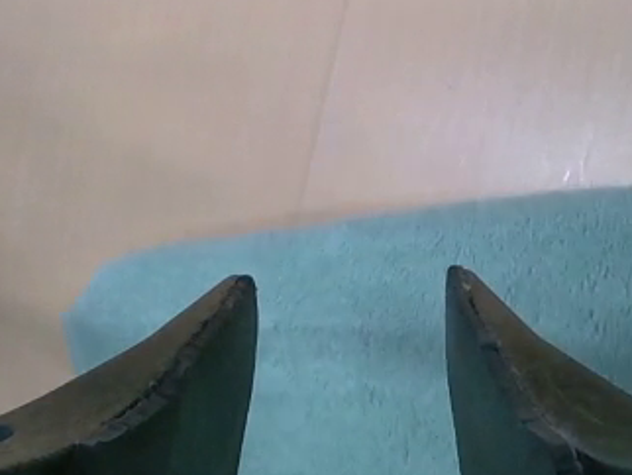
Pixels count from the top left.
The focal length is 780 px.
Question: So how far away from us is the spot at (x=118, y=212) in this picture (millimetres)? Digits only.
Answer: 348

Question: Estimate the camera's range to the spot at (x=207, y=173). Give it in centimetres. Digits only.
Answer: 31.3

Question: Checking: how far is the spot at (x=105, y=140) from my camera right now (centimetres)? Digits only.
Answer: 35.9

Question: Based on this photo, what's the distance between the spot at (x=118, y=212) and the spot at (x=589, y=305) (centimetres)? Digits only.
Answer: 21.9

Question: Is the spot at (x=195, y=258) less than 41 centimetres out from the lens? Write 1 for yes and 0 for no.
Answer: 1

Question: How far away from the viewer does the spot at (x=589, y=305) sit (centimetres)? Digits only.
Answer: 19.7

